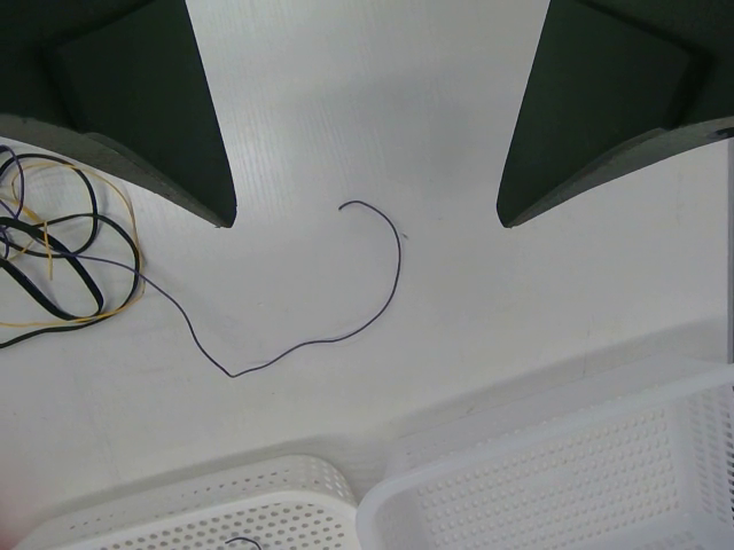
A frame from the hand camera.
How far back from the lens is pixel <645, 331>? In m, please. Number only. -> 0.419
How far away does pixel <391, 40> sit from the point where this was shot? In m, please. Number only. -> 0.345
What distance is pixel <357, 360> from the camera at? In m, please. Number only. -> 0.401
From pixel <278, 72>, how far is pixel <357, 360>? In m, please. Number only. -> 0.246
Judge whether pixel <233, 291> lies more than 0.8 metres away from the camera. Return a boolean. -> false
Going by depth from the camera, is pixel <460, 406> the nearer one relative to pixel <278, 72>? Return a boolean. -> false
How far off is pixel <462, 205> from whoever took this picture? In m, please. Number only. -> 0.377
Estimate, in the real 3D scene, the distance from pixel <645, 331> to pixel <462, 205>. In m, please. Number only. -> 0.217
